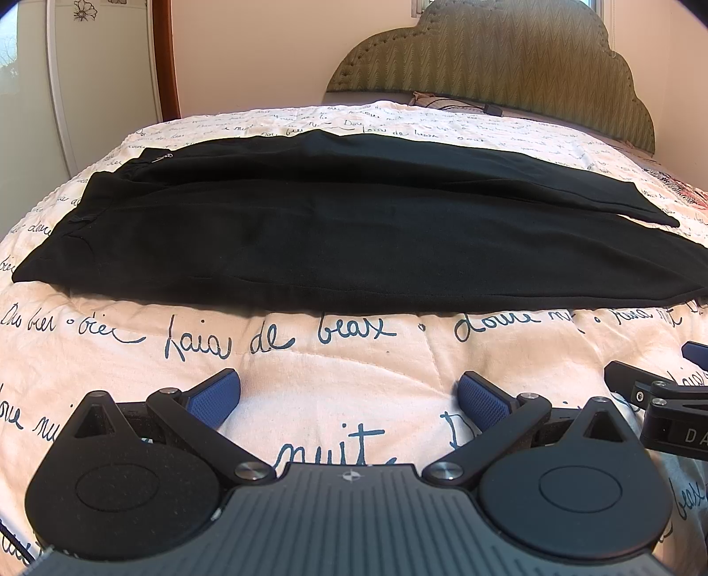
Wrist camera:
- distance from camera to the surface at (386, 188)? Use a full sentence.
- The camera's distance to the surface at (386, 188) comes out to 0.312m.
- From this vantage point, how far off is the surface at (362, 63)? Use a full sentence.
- The distance from the camera to the surface at (362, 63) is 1.241m.
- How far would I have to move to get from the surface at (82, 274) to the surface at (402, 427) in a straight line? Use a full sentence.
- The distance of the surface at (82, 274) from the surface at (402, 427) is about 0.276m.
